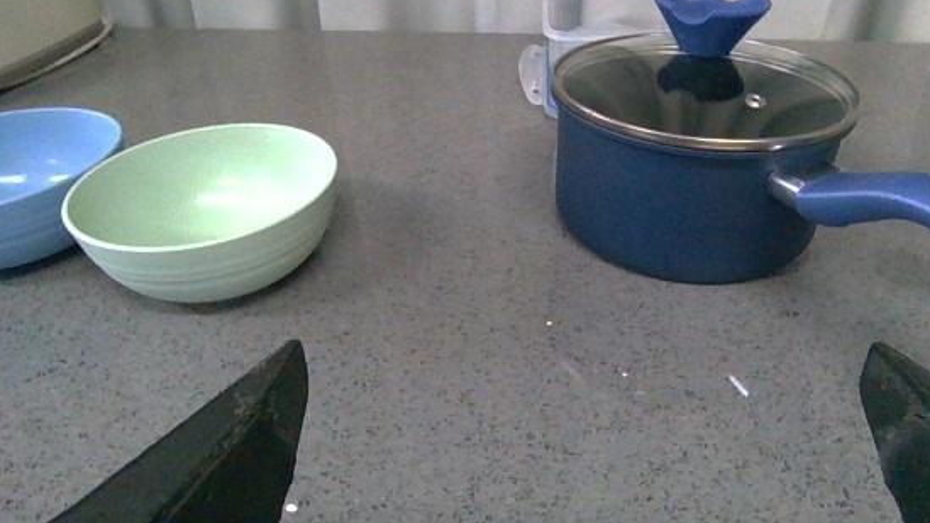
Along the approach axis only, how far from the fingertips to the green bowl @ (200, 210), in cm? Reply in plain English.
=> The axial distance from the jaws to the green bowl @ (200, 210) is 27.5 cm.
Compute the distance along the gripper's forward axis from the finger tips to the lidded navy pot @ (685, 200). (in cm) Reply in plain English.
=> Along the gripper's pointing direction, the lidded navy pot @ (685, 200) lies ahead of the fingertips by 22.0 cm.
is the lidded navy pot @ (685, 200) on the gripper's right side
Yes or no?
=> yes
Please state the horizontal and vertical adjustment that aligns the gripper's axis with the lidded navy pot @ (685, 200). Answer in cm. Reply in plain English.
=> Aligning the claw with the lidded navy pot @ (685, 200) in the gripper frame takes 7.6 cm right and 9.7 cm down.
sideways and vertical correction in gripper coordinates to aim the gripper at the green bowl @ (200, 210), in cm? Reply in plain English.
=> To line the gripper up with the green bowl @ (200, 210) in its own frame, it should move 20.0 cm left and 13.6 cm down.
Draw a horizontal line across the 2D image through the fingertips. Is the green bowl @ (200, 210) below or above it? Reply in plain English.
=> In the 2D image, the green bowl @ (200, 210) is above the fingertips.
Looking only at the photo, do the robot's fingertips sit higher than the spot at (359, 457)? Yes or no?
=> Yes.
